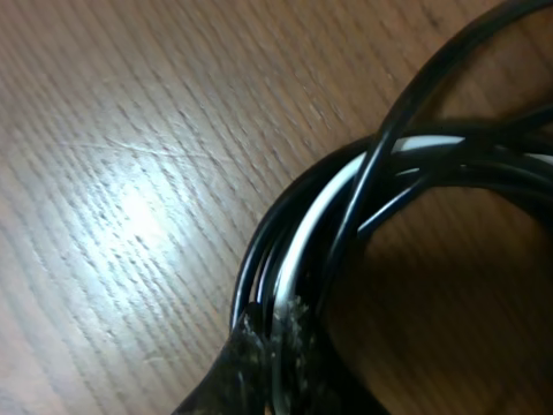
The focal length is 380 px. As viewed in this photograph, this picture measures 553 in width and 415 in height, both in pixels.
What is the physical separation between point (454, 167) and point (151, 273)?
3.50 inches

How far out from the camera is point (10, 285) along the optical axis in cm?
12.2

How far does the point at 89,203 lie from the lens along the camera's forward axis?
0.113m

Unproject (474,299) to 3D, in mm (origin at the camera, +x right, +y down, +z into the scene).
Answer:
(53, 25, 102)

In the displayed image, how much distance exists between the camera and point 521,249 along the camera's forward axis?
98 millimetres

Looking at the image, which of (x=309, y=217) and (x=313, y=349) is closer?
(x=313, y=349)

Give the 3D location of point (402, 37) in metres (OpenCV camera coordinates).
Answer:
(0.032, -0.043, 0.094)

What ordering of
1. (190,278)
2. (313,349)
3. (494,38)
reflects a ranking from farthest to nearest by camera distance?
(190,278), (494,38), (313,349)

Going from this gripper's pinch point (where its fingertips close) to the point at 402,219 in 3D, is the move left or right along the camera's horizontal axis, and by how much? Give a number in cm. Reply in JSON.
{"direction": "right", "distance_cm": 3.6}

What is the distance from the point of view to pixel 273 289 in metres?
0.099

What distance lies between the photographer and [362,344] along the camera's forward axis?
0.108 meters

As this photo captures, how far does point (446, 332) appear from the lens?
0.104 metres

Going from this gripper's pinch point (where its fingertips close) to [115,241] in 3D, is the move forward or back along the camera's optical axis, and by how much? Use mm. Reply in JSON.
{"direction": "forward", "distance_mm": 19}

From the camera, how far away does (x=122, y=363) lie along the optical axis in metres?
0.121

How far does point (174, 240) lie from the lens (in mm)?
111

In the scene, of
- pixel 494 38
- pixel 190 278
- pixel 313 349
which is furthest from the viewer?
pixel 190 278

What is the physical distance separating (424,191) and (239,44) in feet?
0.201

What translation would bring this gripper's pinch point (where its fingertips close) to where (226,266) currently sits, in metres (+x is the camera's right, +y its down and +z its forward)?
(-0.013, -0.017, 0.015)

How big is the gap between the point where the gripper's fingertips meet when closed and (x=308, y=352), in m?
0.027

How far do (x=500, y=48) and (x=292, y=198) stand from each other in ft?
0.205

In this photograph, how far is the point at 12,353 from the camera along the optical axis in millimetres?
126

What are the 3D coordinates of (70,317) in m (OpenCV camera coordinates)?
(-0.067, 0.036, 0.120)

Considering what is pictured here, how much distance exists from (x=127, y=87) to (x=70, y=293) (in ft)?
0.223

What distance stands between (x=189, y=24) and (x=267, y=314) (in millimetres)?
80

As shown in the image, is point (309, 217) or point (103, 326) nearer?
point (309, 217)

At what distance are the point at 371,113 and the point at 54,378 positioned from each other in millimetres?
133
